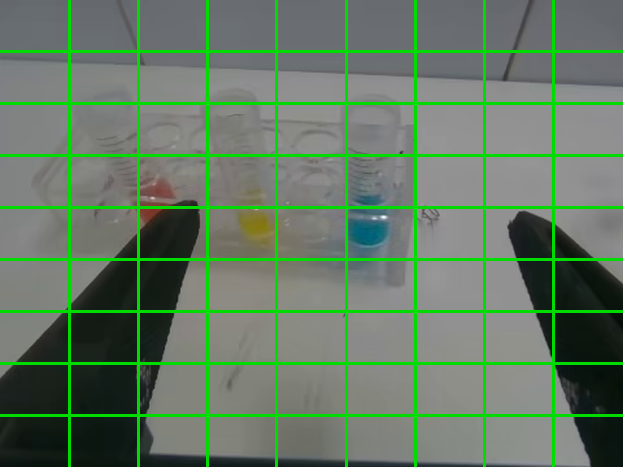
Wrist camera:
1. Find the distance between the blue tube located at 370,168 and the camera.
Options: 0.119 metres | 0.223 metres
0.223 metres
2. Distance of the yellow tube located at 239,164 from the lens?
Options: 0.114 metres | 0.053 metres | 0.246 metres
0.246 metres
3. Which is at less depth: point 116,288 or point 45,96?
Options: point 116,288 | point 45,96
point 116,288
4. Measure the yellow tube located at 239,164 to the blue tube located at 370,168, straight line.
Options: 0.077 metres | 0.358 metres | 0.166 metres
0.077 metres
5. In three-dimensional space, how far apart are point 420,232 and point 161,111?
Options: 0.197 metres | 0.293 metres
0.293 metres
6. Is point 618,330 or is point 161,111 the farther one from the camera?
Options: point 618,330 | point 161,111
point 161,111
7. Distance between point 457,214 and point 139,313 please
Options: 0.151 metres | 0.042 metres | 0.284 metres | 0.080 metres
0.284 metres
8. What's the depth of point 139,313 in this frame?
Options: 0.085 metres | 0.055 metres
0.085 metres
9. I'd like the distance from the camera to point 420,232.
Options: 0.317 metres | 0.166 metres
0.317 metres
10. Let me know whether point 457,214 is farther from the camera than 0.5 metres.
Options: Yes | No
No
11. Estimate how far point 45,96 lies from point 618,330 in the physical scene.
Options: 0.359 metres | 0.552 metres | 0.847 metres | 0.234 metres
0.552 metres
